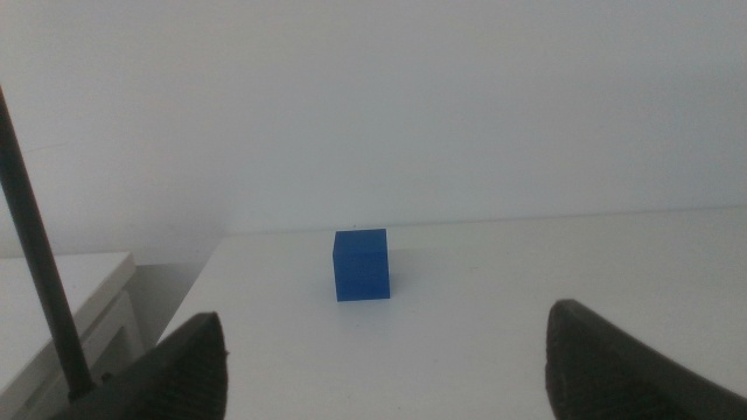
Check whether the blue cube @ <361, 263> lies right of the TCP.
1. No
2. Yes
1
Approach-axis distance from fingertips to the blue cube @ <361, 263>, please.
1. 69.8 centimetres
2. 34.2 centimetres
2
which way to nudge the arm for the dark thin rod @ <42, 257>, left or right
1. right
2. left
2
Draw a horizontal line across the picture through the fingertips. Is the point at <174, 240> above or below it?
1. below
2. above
2
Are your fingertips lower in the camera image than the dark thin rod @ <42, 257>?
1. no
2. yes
2
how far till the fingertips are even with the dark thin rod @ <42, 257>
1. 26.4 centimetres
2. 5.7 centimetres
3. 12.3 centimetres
1
